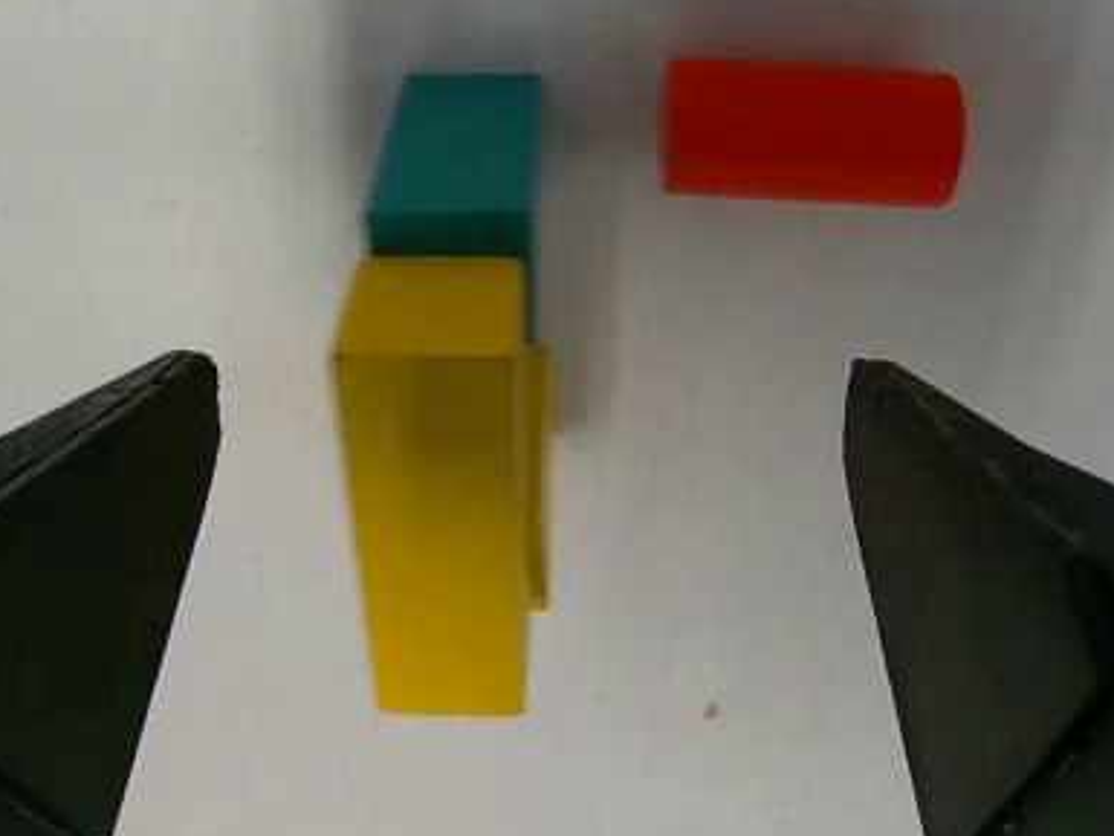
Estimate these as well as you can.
**Before I do anything, I need to know how wide the red block is. Answer in mm.**
23 mm

**Looking at this picture, how long is the red block (mm)?**
51 mm

**distance from the red block at 797,131 to the teal cube at 455,189 (mm)?**
60 mm

